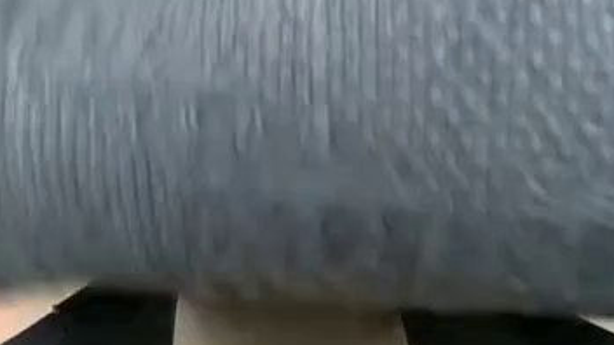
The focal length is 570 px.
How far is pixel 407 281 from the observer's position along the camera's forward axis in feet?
0.24

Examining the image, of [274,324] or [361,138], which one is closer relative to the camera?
[361,138]

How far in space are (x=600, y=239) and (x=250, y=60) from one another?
4.7cm

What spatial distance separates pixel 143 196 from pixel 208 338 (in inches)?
2.28

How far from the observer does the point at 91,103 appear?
0.07 meters

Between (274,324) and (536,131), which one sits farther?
(274,324)

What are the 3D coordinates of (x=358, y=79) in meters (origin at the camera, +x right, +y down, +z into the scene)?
(0.006, -0.011, 0.067)

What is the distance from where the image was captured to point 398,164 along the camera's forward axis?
6.8 cm

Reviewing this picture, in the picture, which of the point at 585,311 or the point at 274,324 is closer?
the point at 585,311

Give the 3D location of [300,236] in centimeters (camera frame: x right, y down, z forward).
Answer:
(-0.1, 0.8, 7.1)

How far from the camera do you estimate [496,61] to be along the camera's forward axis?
67 millimetres

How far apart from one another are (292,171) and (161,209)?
0.02 metres

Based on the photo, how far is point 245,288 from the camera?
7.5cm

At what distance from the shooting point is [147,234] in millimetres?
70

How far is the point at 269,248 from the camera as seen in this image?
71 mm

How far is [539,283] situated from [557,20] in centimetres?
3.2

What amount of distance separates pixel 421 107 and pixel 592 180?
21 millimetres

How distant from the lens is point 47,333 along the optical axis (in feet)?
0.21

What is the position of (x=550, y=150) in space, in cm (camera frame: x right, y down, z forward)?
(2.8, -0.3, 6.8)

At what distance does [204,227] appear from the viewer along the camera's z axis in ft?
0.23
